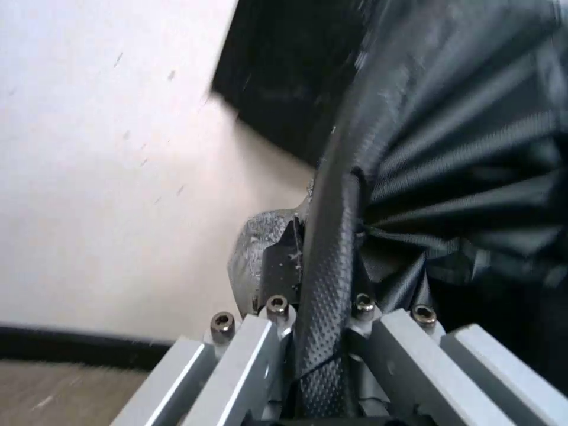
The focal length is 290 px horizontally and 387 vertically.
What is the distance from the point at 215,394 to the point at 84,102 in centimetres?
35.6

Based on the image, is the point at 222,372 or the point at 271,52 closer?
the point at 222,372

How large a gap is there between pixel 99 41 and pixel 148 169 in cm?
12.1

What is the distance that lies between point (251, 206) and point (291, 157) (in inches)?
3.81

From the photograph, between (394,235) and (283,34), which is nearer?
(394,235)

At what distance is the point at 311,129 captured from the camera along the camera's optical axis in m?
0.365

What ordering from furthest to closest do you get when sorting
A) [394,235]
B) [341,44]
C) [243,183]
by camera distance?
[243,183], [341,44], [394,235]

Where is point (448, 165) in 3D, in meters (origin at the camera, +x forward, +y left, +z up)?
(0.147, -0.085, 0.020)

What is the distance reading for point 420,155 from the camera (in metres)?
0.144

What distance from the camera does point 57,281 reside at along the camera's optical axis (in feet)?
1.358

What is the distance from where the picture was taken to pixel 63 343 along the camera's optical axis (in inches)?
17.88

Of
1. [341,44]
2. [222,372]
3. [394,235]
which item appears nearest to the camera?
[222,372]

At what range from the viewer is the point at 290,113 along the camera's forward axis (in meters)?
0.360

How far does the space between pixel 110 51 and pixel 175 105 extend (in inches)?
3.03

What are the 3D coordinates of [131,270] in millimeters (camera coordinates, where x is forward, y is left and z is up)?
(438, 233, -60)

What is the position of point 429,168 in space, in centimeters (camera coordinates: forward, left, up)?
(14.8, -7.5, 1.9)

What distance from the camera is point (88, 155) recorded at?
351mm

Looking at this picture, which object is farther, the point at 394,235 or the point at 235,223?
the point at 235,223

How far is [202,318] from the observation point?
519mm

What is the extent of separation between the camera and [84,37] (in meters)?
0.300

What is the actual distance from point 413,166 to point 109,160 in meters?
0.358

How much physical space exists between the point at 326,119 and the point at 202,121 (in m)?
0.158

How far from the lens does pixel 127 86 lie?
0.330 meters
